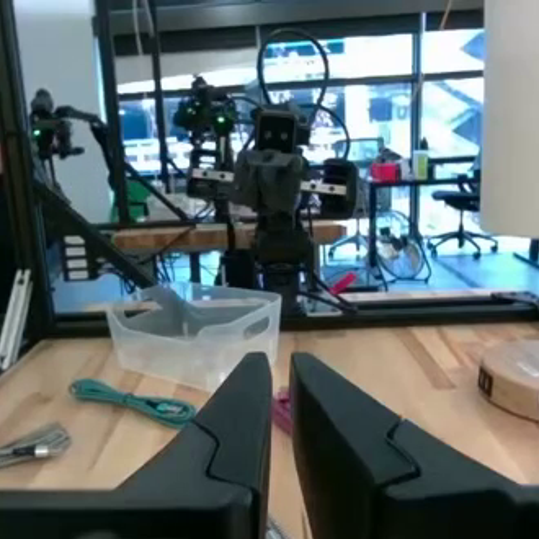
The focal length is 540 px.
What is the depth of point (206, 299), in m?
0.729
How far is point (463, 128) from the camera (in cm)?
436.0
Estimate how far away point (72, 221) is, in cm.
76.7
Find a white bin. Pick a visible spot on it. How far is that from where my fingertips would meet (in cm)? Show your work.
Where the fingertips would meet: at (288, 384), depth: about 10.9 cm
White bin: at (188, 312), depth: about 72.6 cm
Forward = object depth - fingertip depth = 72.6 - 10.9 = 61.7 cm
Right of the fingertips: about -7.6 cm
Down from the fingertips: about 0.8 cm
Total distance = sqrt(forward^2 + right^2 + down^2) = sqrt(61.7^2 + (-7.6)^2 + 0.8^2) = 62.2 cm
